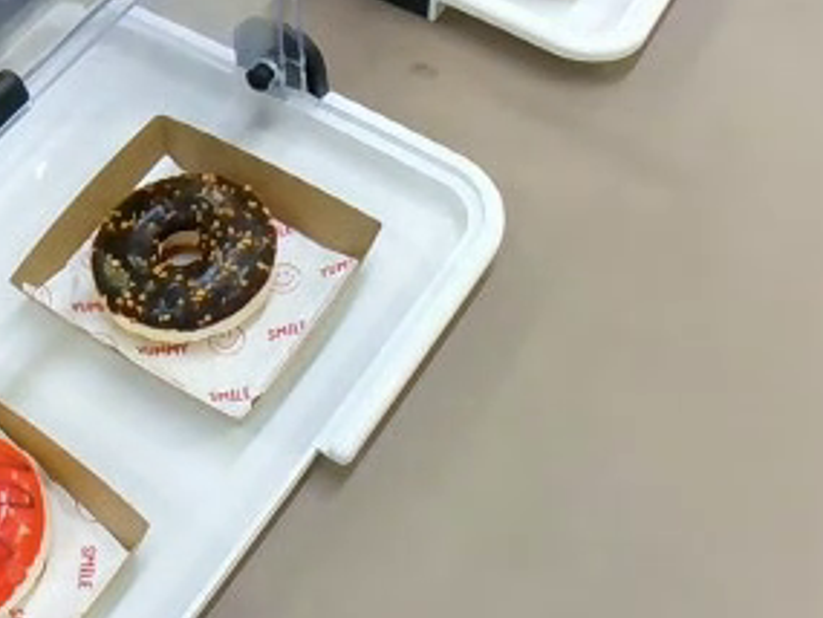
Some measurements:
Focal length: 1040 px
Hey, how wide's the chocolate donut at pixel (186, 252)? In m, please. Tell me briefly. 0.091 m
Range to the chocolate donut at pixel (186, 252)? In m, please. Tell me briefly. It's 0.517 m away.
